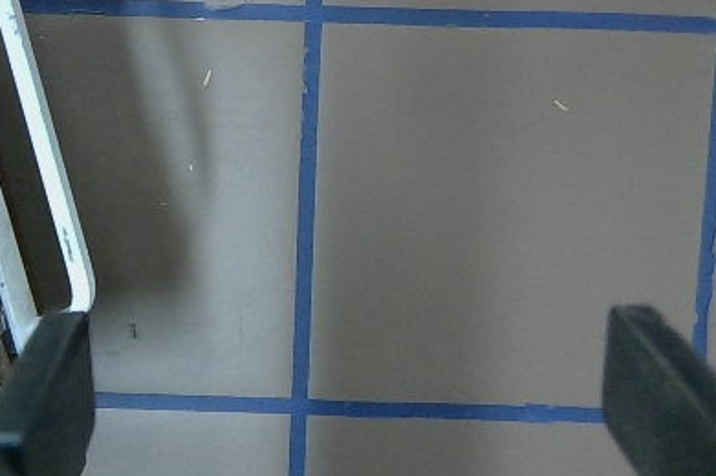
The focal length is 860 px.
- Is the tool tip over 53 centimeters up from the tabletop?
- no
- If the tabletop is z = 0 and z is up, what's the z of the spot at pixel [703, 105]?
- 0.0 centimeters
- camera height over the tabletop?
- 49.6 centimeters
